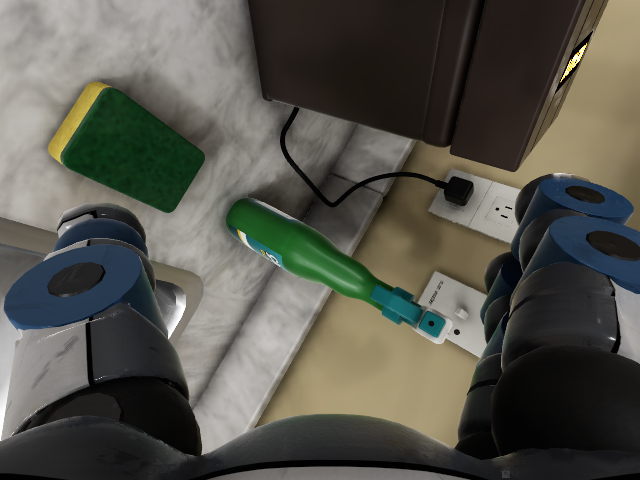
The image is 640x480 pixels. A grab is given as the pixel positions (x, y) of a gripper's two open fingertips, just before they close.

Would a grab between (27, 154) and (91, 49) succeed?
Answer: No

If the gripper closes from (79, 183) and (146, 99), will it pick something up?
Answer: Yes

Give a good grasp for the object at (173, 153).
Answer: [[102, 196], [159, 107]]

